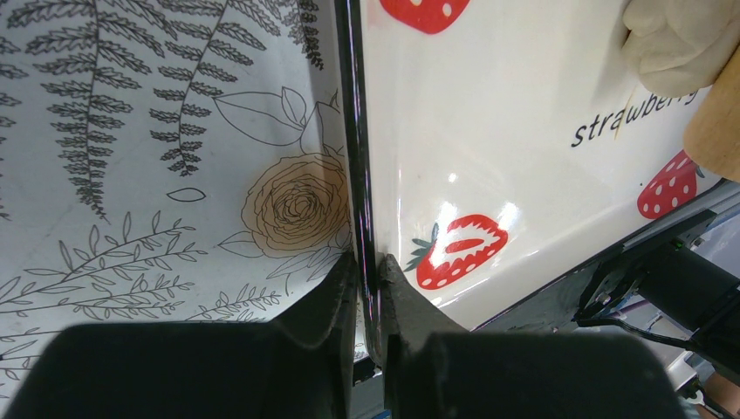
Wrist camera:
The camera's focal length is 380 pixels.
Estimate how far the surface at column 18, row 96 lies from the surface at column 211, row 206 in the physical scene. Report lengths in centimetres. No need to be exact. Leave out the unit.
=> 5
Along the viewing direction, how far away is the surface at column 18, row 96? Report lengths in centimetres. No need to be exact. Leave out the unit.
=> 7
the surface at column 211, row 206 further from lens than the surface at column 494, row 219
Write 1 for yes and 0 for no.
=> 0
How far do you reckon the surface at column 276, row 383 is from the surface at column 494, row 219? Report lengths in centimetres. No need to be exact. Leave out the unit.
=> 16
